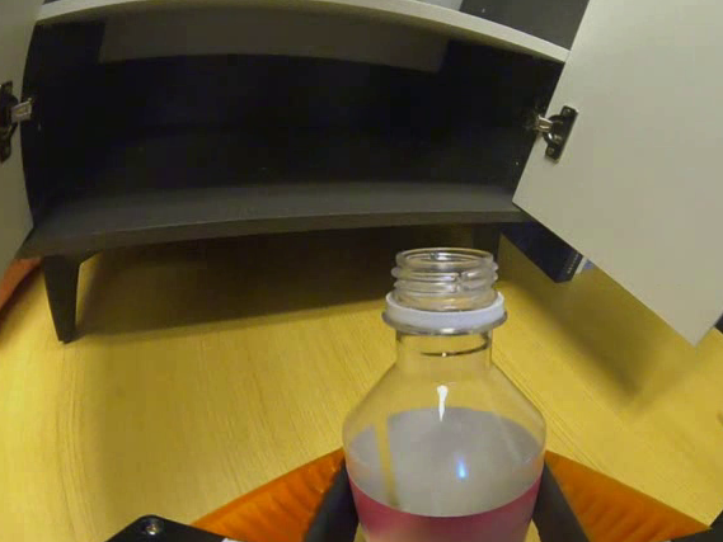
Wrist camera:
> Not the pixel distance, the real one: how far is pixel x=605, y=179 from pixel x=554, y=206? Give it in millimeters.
56
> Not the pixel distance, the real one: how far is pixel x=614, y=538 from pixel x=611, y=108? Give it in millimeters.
318
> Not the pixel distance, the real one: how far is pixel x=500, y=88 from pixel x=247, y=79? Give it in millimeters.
303
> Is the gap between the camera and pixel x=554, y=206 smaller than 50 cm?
Yes.
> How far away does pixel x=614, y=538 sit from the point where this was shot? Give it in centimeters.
6.2
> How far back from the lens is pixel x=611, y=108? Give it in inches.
9.8
